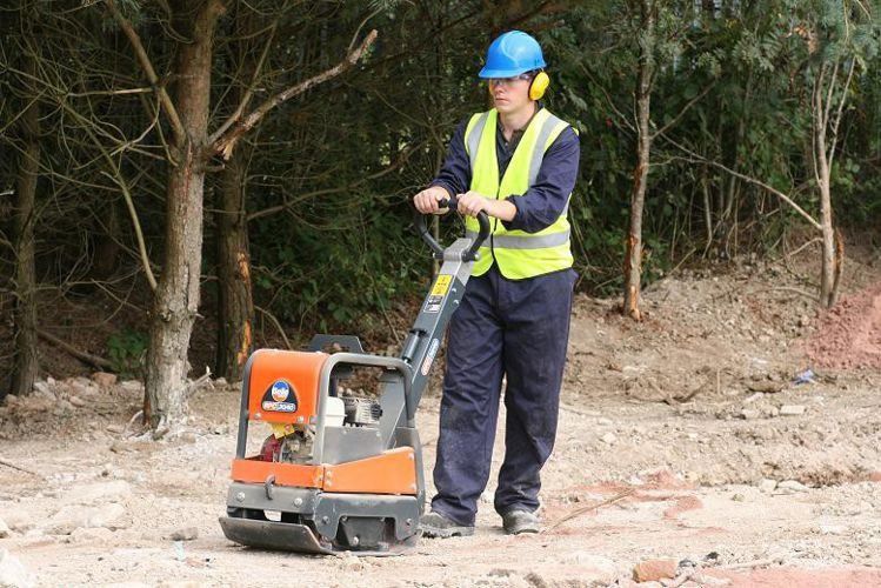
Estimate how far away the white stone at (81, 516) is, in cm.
1029.0
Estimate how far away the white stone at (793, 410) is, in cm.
1635.6
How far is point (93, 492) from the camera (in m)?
11.36
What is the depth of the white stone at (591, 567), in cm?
825.3
